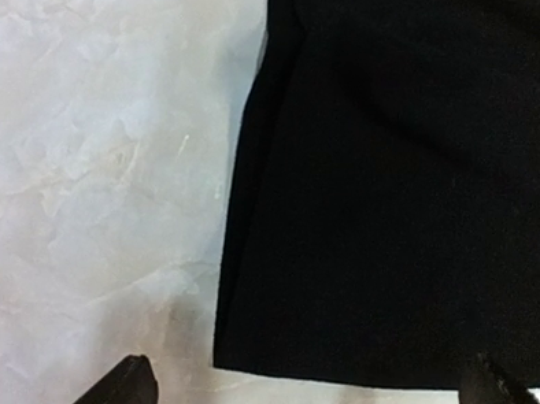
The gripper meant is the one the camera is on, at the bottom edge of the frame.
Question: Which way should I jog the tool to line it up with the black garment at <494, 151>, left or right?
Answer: right

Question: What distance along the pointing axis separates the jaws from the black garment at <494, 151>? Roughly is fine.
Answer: 9 centimeters

